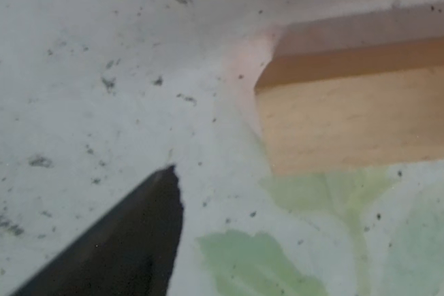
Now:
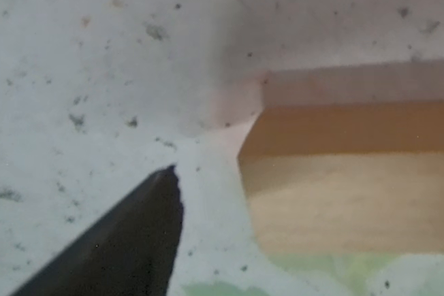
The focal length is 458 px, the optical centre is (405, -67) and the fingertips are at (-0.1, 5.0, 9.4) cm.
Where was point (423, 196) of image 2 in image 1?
[406, 109]
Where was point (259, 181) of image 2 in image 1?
[272, 108]
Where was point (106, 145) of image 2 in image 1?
[133, 104]
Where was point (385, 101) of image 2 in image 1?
[372, 44]
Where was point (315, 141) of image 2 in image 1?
[317, 72]
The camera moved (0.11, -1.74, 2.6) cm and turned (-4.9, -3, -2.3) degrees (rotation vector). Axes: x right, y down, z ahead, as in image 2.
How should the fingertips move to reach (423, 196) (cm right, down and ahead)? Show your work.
Same point in image 1: (406, 109)
Lens distortion: small
Without the rotation = (406, 109) rotated by (4.9, 3, 2.3) degrees = (424, 66)
Shift in y = 66 − 196 = -130 px
Pixels from centre = 66 − (-67) = 133 px
Depth = (focal length × move down − pixels from centre × move ahead) ÷ shift = (458 × (-1.74) − 133 × 2.6) ÷ (-130) = (-796.92 − 345.8) ÷ (-130) = -1142.72 ÷ (-130) = 8.8 cm
Right of the camera ≈ 0.4 cm
Down from the camera ≈ 4.7 cm
Offset = (right, down, depth) − fingertips = (0.4, 4.7, 8.8) − (-0.1, 5.0, 9.4) = (0.5, -0.3, -0.6) cm
Is that point where the fingertips would close? yes
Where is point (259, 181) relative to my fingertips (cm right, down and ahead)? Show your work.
Same point in image 1: (272, 108)
Lens distortion: small
Without the rotation = (272, 108) rotated by (4.9, 3, 2.3) degrees = (295, 58)
Shift in y = 58 − 181 = -123 px
Pixels from centre = 58 − (-67) = 125 px
Depth = (focal length × move down − pixels from centre × move ahead) ÷ shift = (458 × (-1.74) − 125 × 2.6) ÷ (-123) = (-796.92 − 325) ÷ (-123) = -1121.92 ÷ (-123) = 9.1 cm
Right of the camera ≈ -2.9 cm
Down from the camera ≈ 4.6 cm
Offset = (right, down, depth) − fingertips = (-2.9, 4.6, 9.1) − (-0.1, 5.0, 9.4) = (-2.8, -0.4, -0.3) cm
Is that point where the fingertips would close? maybe
